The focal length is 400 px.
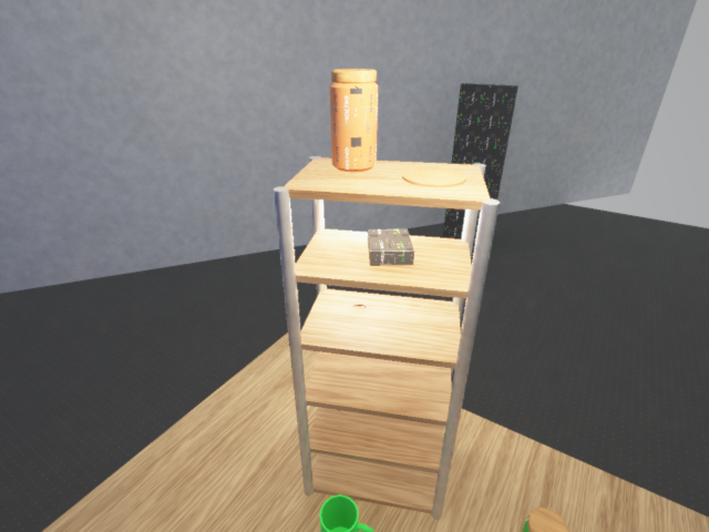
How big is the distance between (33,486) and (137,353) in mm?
809

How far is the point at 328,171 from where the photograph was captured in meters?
0.600

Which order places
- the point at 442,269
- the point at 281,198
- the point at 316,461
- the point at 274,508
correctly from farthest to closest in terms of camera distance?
the point at 316,461, the point at 274,508, the point at 442,269, the point at 281,198

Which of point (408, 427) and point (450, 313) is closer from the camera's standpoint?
point (450, 313)

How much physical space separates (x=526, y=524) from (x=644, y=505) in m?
0.316

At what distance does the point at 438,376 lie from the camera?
0.768m

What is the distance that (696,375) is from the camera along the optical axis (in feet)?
7.186

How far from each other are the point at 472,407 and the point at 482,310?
0.870 metres

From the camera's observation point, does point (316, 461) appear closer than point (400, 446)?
No

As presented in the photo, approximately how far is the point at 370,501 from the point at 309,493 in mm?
128

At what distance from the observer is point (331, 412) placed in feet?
2.799

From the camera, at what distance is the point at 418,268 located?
23.82 inches

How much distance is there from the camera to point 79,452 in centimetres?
177.6

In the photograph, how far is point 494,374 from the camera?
7.212 feet

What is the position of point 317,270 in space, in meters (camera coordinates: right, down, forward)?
(-0.056, 0.007, 0.599)

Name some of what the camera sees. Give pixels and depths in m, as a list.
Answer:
- coaster [434, 176]: 0.561 m
- box [390, 247]: 0.610 m
- jar [353, 119]: 0.554 m

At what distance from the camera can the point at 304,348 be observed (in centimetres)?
65.6

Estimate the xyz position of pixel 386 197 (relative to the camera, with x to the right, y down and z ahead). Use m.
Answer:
(0.040, -0.086, 0.506)
